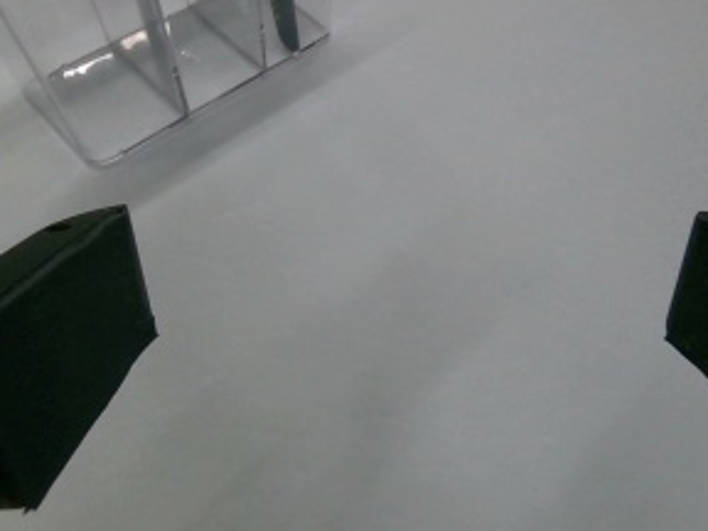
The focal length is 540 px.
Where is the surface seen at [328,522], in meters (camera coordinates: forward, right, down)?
(0.156, -0.007, 0.076)

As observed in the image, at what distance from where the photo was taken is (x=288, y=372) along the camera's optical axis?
0.583 feet

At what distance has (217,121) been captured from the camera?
0.749 ft

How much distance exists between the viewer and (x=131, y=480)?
0.522 feet

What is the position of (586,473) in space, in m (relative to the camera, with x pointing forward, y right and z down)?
(0.167, 0.075, 0.067)

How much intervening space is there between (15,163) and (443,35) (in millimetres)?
198

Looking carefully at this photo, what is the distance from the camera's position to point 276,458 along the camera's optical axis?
0.540 feet

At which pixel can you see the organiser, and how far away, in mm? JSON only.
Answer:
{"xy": [163, 57], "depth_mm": 208}

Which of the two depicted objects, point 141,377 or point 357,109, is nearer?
point 141,377

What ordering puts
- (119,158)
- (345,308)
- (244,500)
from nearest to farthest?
(244,500) < (345,308) < (119,158)

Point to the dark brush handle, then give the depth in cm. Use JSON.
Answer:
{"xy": [281, 15], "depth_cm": 22.5}

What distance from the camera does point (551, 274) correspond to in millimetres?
202

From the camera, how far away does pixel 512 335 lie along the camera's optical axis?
18.9cm

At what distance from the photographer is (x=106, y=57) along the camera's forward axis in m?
0.24

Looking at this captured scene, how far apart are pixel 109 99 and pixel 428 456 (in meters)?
0.19

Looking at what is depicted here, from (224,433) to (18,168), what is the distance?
0.436ft

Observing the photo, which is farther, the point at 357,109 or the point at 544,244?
the point at 357,109

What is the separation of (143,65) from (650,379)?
239 millimetres

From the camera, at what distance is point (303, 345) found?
0.600ft
